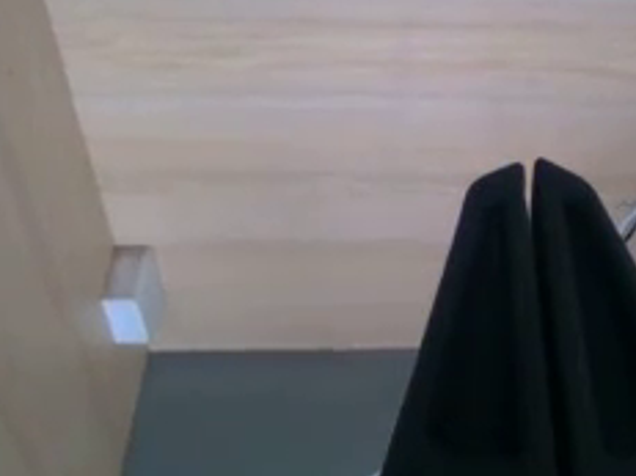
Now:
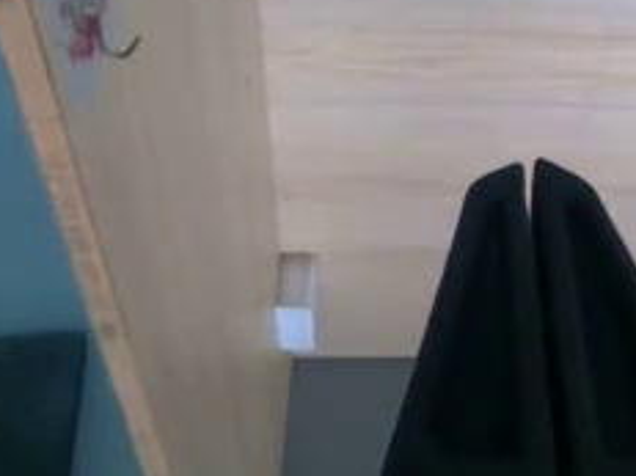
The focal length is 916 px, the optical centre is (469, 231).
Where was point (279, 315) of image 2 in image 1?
[107, 308]
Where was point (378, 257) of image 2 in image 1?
[214, 250]
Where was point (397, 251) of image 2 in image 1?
[233, 244]
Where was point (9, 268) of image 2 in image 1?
out of view
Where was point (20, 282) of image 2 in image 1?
out of view
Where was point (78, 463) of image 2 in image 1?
out of view
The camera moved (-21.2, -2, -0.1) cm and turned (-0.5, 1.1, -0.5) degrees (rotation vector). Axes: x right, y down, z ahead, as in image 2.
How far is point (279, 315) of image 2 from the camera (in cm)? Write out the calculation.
Match in image 1: (107, 308)
Lens distortion: small
Without the rotation = (107, 308) rotated by (0.5, -1.1, 0.5) degrees = (86, 297)
Shift in x = 86 - 279 = -193 px
Pixels from centre = 86 - 469 = -383 px
Depth = (focal length · move right - pixels from centre · move ahead) / shift = (916 · (-21.2) - (-383) · (-0.1)) / (-193) = (-19419.2 - 38.3) / (-193) = -19457.5 / (-193) = 100.8 cm
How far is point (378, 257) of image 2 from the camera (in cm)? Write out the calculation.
Match in image 1: (214, 250)
Lens distortion: small
Without the rotation = (214, 250) rotated by (0.5, -1.1, 0.5) degrees = (195, 240)
Shift in x = 195 - 378 = -183 px
Pixels from centre = 195 - 469 = -274 px
Depth = (focal length · move right - pixels from centre · move ahead) / shift = (916 · (-21.2) - (-274) · (-0.1)) / (-183) = (-19419.2 - 27.4) / (-183) = -19446.6 / (-183) = 106.3 cm
